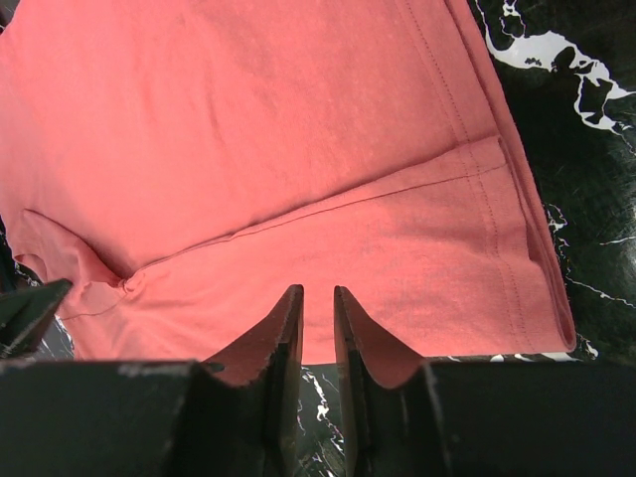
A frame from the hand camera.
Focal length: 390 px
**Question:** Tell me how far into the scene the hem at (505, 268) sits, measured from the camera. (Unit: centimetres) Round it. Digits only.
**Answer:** 20

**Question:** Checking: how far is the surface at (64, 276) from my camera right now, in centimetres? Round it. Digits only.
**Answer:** 50

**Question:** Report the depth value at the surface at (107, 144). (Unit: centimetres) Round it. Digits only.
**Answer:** 36

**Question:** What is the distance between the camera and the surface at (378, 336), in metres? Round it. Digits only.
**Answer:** 0.09

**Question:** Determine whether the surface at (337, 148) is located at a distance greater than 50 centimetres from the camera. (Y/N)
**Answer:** N.

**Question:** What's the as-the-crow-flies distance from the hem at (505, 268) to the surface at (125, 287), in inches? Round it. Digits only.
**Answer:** 15

